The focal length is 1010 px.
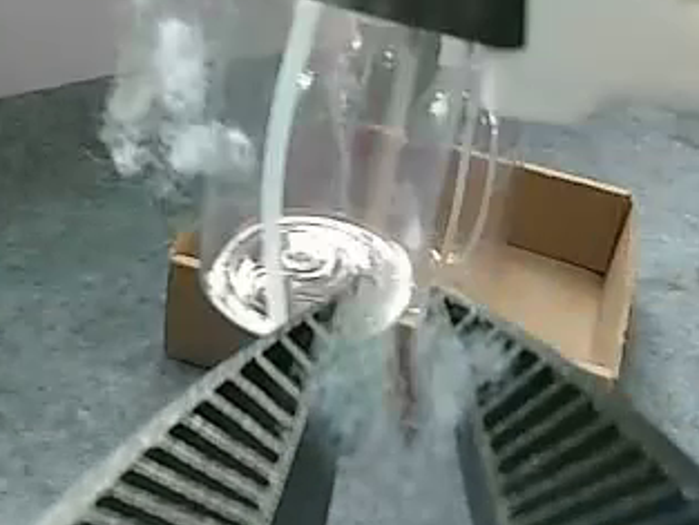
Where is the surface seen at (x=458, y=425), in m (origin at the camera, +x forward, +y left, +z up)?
(0.114, -0.012, -0.018)

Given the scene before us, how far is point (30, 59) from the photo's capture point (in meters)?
0.52

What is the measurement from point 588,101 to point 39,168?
0.41 metres

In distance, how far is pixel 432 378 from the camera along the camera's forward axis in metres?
0.12

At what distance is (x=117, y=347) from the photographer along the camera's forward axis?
0.37m

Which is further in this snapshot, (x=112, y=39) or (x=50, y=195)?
(x=112, y=39)

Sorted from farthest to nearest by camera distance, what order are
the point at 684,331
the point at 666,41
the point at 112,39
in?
the point at 112,39 > the point at 684,331 > the point at 666,41

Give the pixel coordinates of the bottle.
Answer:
[376, 119]

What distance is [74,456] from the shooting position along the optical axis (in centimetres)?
31.8

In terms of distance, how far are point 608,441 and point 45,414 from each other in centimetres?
26.3

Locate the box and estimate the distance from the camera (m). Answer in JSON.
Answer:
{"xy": [563, 240], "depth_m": 0.451}

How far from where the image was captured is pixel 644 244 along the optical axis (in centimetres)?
49.4

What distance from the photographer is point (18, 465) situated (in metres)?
0.31

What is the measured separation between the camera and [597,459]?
10.1 centimetres

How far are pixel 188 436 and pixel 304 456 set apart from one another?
1.2 cm

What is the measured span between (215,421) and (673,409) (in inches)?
11.90

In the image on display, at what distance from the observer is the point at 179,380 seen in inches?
14.03

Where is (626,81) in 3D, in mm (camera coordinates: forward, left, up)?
(97, -27, 18)
